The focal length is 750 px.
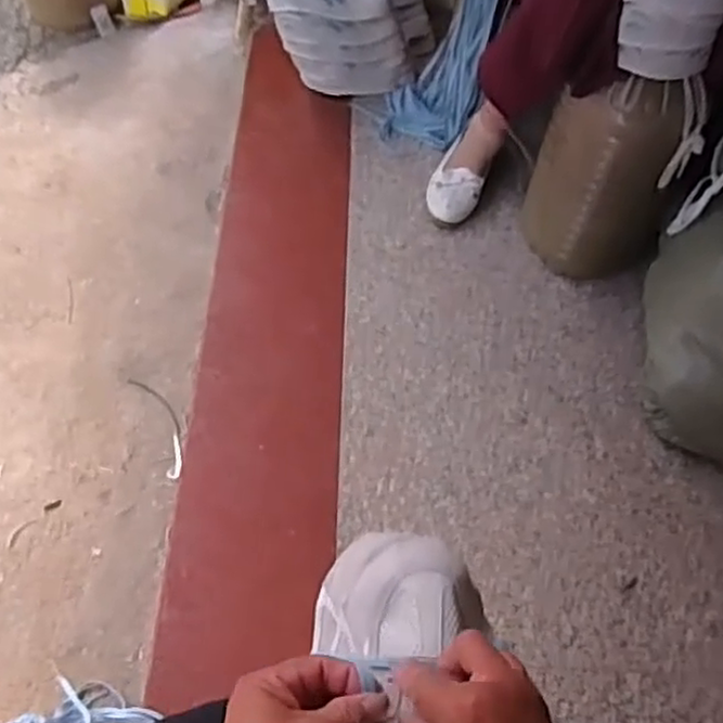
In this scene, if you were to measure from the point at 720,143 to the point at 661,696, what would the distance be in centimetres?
79.2

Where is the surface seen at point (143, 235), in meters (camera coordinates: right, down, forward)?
(-0.363, -0.202, 1.303)

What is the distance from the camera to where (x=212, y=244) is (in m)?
1.283

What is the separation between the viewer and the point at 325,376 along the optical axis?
1.125m

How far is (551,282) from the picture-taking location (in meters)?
1.266

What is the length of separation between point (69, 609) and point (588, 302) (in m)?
0.903

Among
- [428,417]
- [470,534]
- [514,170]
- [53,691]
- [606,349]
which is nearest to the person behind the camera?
[53,691]

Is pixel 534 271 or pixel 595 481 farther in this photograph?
pixel 534 271

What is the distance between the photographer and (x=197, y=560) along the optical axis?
3.014 ft

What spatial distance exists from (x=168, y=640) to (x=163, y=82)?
1128 millimetres

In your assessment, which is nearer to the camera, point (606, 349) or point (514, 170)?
point (606, 349)

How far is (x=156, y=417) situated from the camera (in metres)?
1.084

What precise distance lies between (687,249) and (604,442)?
30.6 centimetres

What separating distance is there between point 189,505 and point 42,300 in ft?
1.587

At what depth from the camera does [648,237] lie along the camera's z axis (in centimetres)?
120.3

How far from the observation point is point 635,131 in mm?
1110

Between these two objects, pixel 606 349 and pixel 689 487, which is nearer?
pixel 689 487

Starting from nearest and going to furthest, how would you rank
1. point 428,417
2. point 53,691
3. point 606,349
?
1. point 53,691
2. point 428,417
3. point 606,349

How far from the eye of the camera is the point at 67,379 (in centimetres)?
113.8

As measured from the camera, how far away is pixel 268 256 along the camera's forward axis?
1.275 meters

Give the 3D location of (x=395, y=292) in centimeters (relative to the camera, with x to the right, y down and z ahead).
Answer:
(5.4, -10.5, 123.5)

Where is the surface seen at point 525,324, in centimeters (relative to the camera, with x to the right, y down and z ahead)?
(26.0, -5.3, 121.7)

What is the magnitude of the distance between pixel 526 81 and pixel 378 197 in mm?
338
